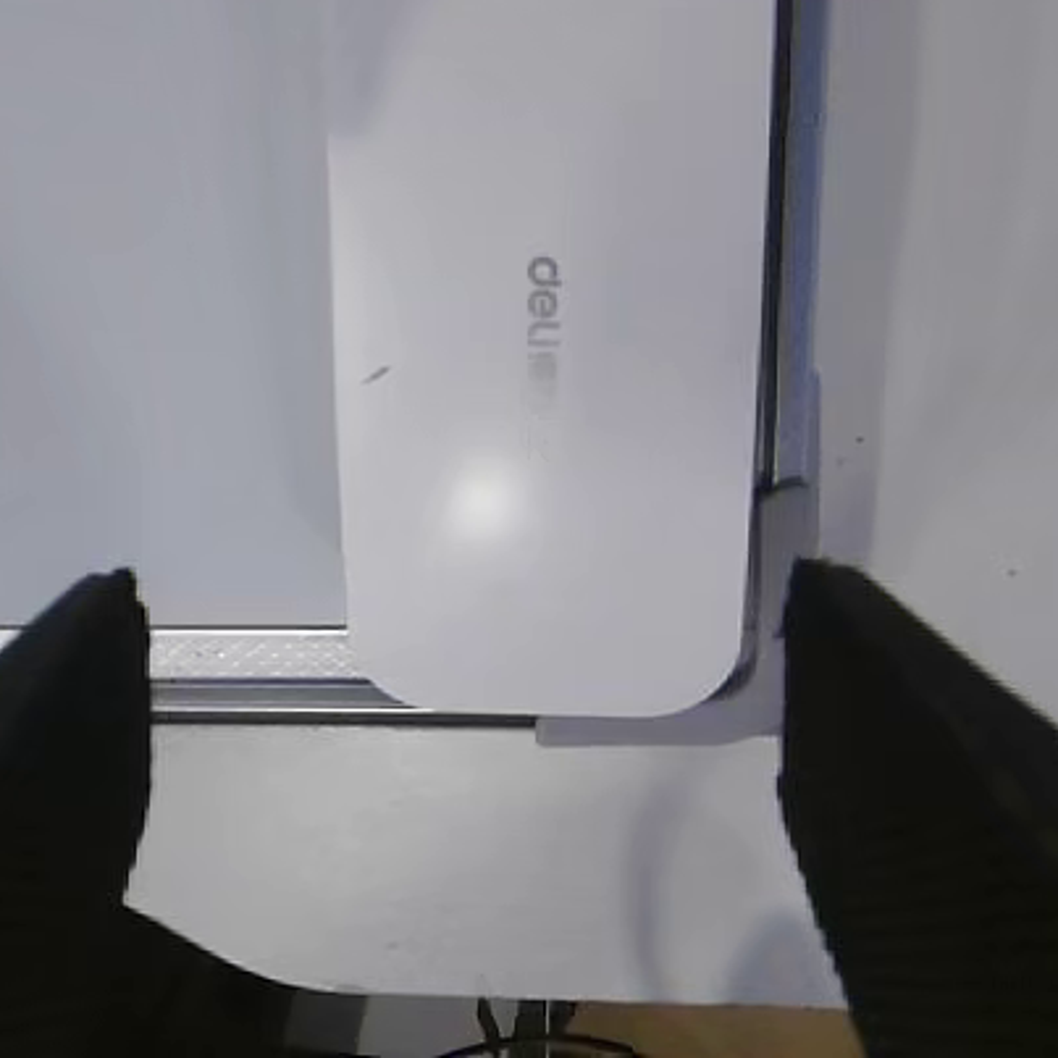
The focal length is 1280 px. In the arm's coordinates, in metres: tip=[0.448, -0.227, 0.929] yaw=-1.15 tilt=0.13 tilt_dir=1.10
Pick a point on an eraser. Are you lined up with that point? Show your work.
Eraser: at (550, 271)
Where the gripper would land: (488, 399)
Gap right in the picture ≈ 0.009 m
Gap up in the picture ≈ 0.019 m
Picture right, in the arm's axes = (cos(yaw), sin(yaw)) = (cos(-1.15), sin(-1.15)) = (0.408, -0.913)
Picture up, in the arm's axes = (-sin(yaw), cos(yaw)) = (0.913, 0.408)
Move = gap right × picture right + gap up × picture up = 0.009 × (0.408, -0.913) + 0.019 × (0.913, 0.408) = (0.021, 0.000) m
New position = tip + move = (0.448, -0.227) + (0.021, 0.000) = (0.469, -0.227) m
Length of the move = √(0.021² + 0.000²) = 0.021 m
Lined up (within 0.02 m)? 0.021 ≥ 0.02, so no
